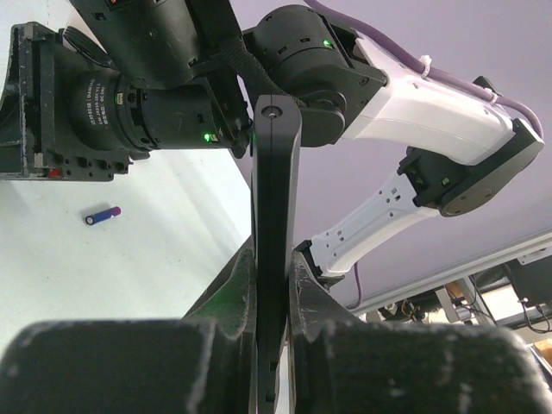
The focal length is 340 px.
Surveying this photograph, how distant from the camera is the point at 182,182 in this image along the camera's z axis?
537 mm

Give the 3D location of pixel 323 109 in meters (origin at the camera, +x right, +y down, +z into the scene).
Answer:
(0.026, -0.059, 0.198)

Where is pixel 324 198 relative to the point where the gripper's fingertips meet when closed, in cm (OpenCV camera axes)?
(11.7, -4.5, 70.0)

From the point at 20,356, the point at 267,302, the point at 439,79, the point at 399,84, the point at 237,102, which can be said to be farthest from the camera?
the point at 439,79

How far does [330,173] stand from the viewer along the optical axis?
0.83 m

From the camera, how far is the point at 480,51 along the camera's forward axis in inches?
26.69

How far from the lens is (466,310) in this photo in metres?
0.96

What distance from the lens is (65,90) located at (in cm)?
21.6

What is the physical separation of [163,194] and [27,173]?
256 millimetres

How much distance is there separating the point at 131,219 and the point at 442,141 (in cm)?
34.2

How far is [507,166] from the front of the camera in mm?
324

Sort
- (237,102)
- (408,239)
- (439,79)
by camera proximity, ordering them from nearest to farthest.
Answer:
(237,102) → (439,79) → (408,239)

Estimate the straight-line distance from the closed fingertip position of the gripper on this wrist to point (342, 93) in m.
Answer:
0.12

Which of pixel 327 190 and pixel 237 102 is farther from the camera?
pixel 327 190

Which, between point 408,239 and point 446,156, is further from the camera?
point 408,239

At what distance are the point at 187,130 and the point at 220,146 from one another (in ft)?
0.07

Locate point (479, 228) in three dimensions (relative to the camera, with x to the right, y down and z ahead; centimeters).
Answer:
(47.1, 4.5, 78.4)

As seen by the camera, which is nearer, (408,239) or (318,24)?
(318,24)

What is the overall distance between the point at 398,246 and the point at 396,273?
0.08 meters

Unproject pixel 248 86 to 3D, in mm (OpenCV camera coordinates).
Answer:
(-17, -71, 194)

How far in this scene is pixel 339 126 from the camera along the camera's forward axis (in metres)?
0.21

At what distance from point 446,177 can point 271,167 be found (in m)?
0.33

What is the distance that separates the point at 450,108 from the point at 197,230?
380 mm

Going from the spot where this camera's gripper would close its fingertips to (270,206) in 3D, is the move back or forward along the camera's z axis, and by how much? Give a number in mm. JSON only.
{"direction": "back", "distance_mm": 58}

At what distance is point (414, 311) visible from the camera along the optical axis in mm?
1005

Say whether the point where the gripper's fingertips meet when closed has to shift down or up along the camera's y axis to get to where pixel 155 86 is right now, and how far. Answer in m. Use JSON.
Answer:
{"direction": "up", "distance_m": 0.084}

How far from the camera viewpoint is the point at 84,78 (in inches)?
8.76
